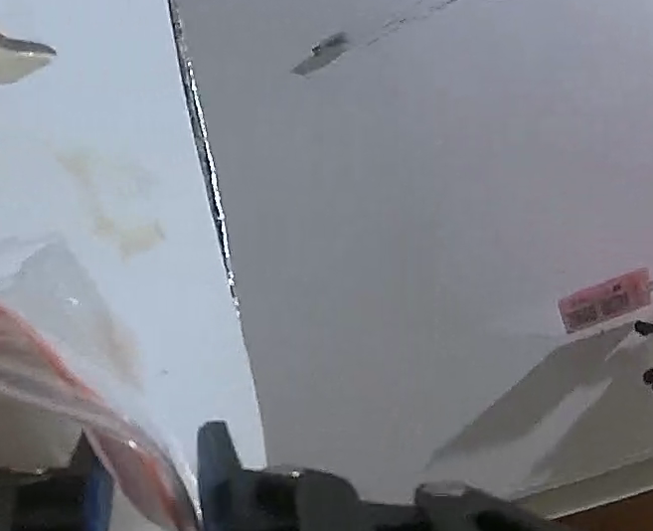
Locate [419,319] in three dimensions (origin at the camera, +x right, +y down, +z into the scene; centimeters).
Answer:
(10.7, 6.1, 83.9)

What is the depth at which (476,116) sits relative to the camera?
86.6 centimetres

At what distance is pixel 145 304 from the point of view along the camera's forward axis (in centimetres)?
25.7

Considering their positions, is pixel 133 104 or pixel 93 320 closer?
pixel 93 320

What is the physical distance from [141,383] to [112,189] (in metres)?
0.074

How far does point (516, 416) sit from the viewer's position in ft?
2.556

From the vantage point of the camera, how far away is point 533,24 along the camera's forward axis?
864mm

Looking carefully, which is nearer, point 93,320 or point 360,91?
point 93,320

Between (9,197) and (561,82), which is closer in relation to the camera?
(9,197)

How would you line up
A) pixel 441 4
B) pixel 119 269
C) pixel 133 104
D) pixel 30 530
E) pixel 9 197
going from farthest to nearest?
pixel 441 4 > pixel 133 104 > pixel 119 269 > pixel 9 197 > pixel 30 530

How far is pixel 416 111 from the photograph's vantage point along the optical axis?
2.936ft

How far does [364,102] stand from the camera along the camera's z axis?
0.924 meters

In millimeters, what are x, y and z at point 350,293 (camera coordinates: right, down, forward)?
(29, 33, 876)

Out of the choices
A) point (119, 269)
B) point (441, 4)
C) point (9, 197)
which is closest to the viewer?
point (9, 197)

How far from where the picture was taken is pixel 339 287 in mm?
881

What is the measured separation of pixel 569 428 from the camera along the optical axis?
75.4 cm

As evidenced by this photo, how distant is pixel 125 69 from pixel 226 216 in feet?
2.149

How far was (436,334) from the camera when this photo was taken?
2.718 feet

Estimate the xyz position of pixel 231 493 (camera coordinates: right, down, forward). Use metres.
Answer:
(-0.013, 0.032, 0.100)

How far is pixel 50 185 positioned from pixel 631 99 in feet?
2.453

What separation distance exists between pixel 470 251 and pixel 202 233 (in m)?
0.561

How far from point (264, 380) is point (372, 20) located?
1.589 ft

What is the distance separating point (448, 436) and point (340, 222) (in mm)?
286
